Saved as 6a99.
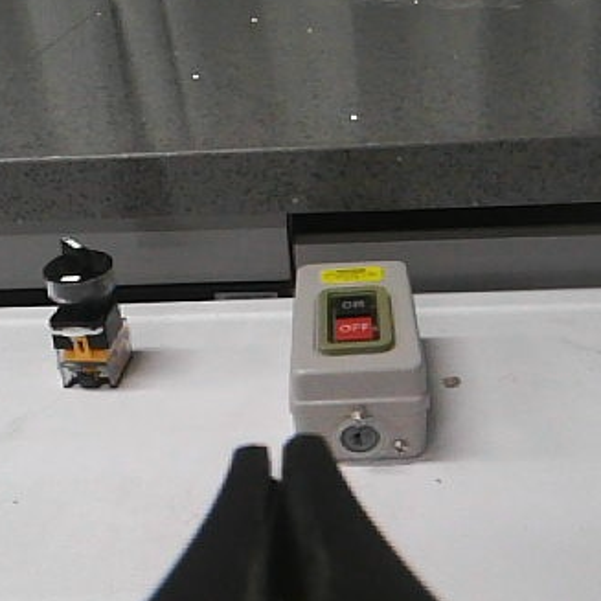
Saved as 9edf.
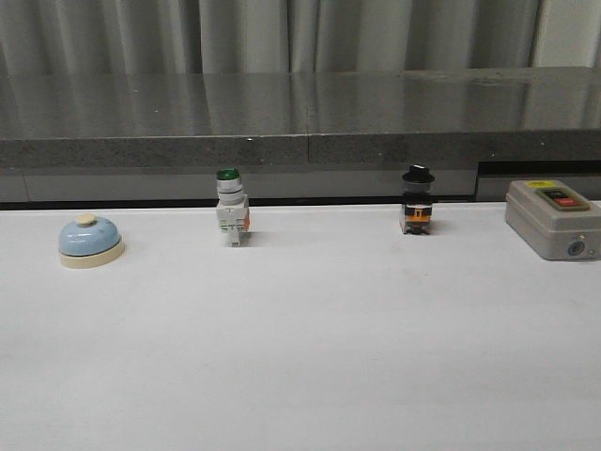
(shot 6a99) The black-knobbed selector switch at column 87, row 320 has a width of 3.5 cm.
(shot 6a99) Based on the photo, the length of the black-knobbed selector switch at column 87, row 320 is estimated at 7.6 cm.
